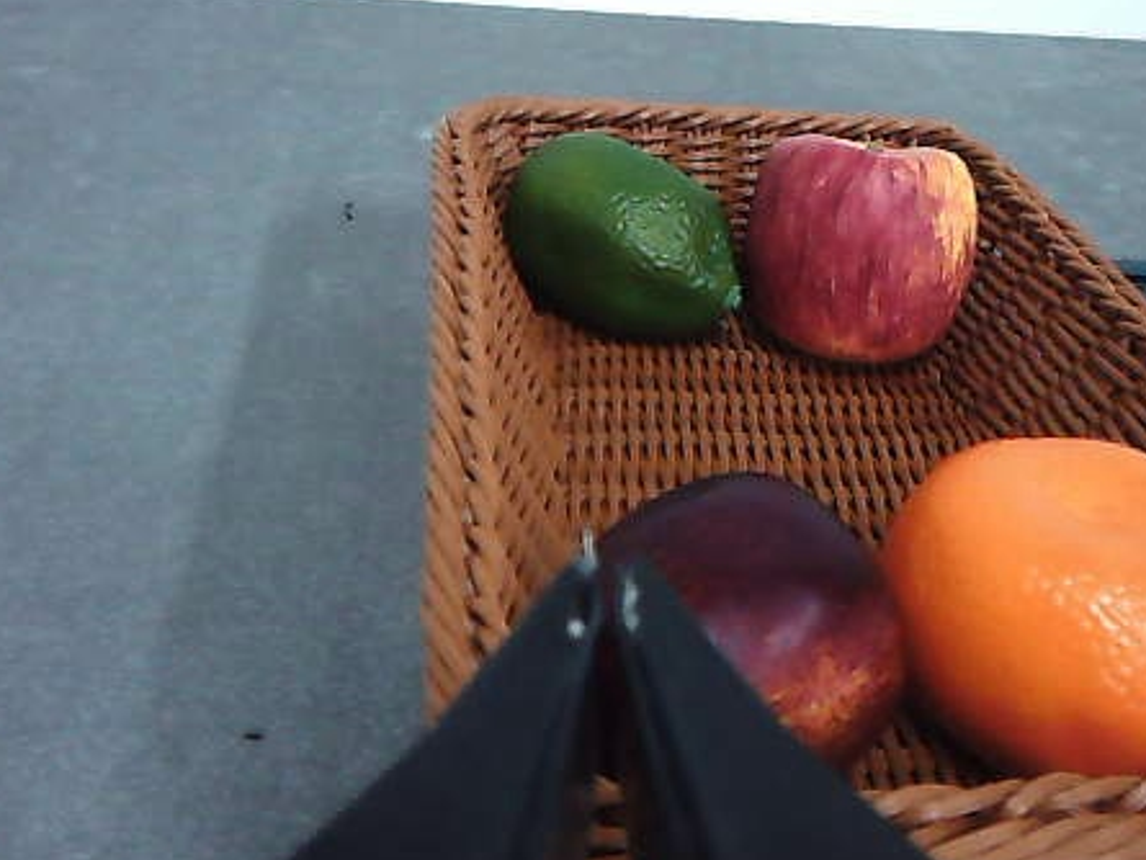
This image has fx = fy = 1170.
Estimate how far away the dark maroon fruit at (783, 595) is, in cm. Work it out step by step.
True size ~ 5.5 cm
Opposite edges: (673, 492), (897, 701)
Apparent size = sqrt((897 - 673)**2 + (701 - 492)**2) = 306 px
Distance from the camera = focal length * true size / apparent size = 1170 * 5.5 / 306 = 21.0 cm
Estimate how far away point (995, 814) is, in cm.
17.7
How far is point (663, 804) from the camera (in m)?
0.09
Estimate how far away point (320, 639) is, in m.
0.27
